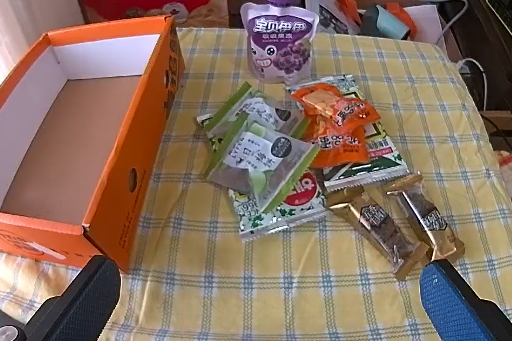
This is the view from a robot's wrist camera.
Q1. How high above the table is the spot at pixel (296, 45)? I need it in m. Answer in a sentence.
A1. It's 0.047 m up.

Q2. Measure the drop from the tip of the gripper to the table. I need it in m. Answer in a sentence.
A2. I'd estimate 0.132 m.

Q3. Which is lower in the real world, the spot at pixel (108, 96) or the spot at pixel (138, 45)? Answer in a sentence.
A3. The spot at pixel (108, 96) is lower.

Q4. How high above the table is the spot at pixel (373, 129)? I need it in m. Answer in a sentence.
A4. Its height is 0.015 m.

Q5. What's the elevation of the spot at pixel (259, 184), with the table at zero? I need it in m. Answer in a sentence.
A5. Its height is 0.034 m.

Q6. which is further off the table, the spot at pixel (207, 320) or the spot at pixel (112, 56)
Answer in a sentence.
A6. The spot at pixel (112, 56) is higher.

